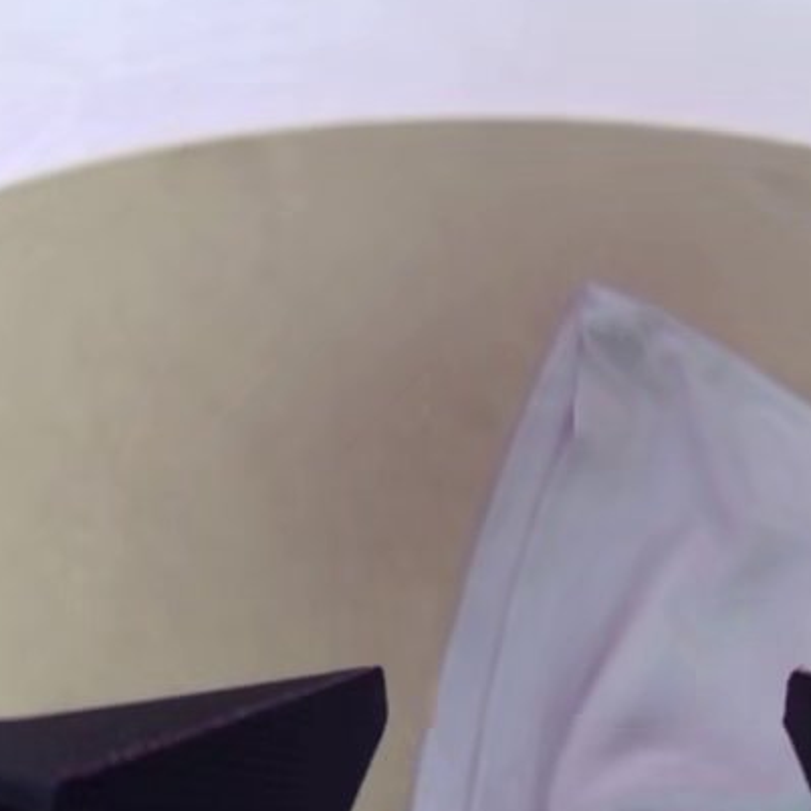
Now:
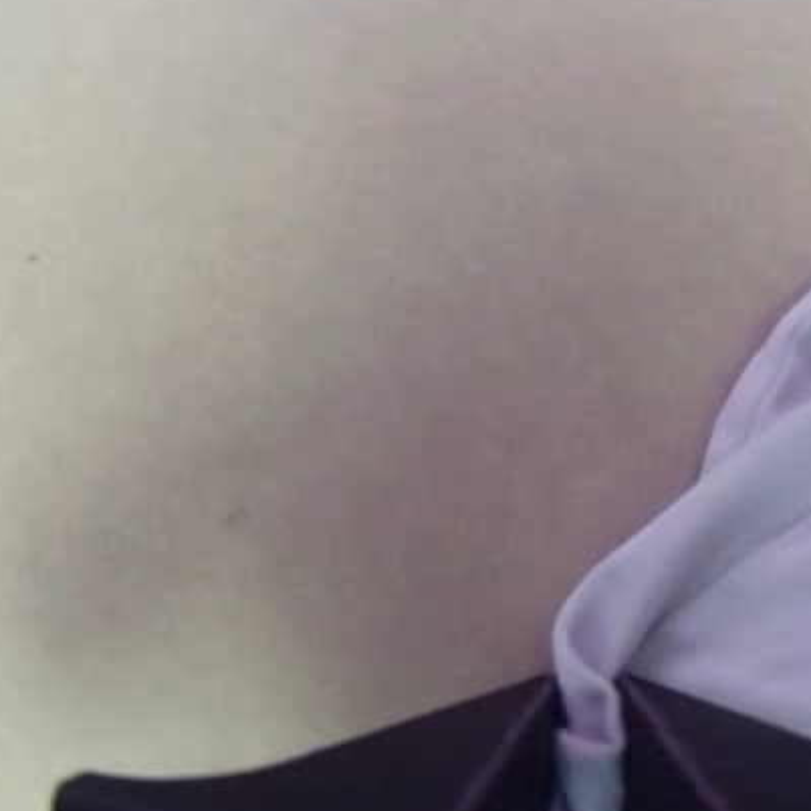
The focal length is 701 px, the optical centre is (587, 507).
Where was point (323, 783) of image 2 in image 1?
on the gripper
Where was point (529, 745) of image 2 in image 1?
on the gripper
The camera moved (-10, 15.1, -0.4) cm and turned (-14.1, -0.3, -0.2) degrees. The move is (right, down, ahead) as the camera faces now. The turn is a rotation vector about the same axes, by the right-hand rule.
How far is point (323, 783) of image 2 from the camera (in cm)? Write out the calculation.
In image 1: it moves with the camera, so can't triangulate
Estimated depth: about 5.2 cm
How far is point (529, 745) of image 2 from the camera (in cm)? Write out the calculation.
In image 1: it moves with the camera, so can't triangulate
Estimated depth: about 7.9 cm
